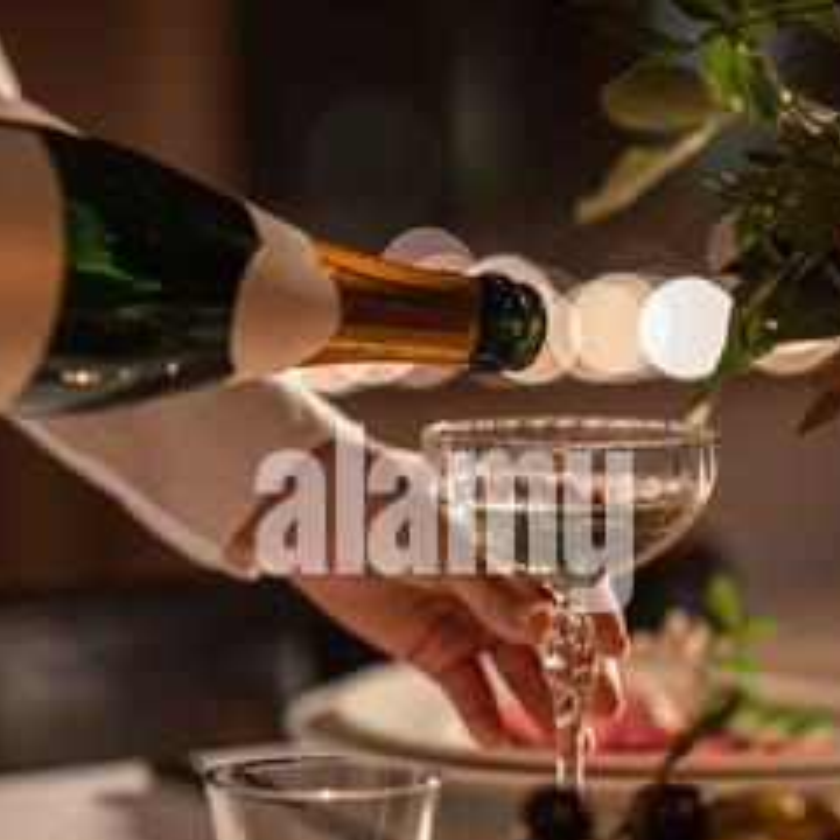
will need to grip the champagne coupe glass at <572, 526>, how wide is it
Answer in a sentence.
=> In reality, the champagne coupe glass at <572, 526> is 81 millimetres wide.
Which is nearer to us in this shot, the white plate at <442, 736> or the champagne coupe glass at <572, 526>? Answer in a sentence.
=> Of the white plate at <442, 736> and the champagne coupe glass at <572, 526>, the shallower in depth is the champagne coupe glass.
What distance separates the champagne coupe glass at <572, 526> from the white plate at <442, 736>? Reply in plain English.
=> Straight-line distance, the champagne coupe glass at <572, 526> to the white plate at <442, 736>: 386 millimetres.
